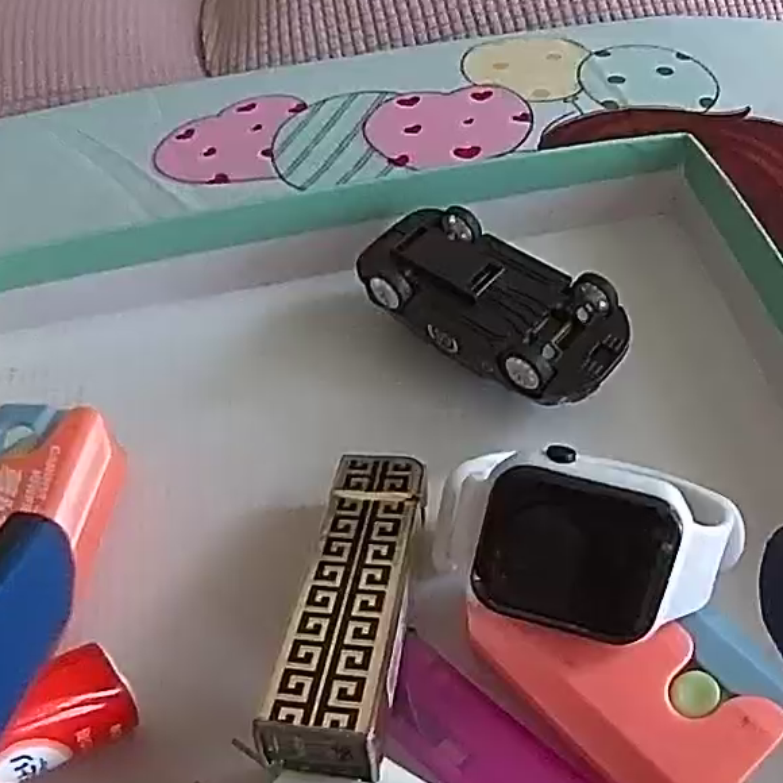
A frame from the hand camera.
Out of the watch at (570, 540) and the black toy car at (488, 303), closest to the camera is the watch.
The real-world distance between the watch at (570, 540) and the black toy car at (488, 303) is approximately 0.079 metres.
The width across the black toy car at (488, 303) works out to 0.035 metres.
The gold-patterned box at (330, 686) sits 0.129 metres from the camera.
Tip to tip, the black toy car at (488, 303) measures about 0.073 metres.
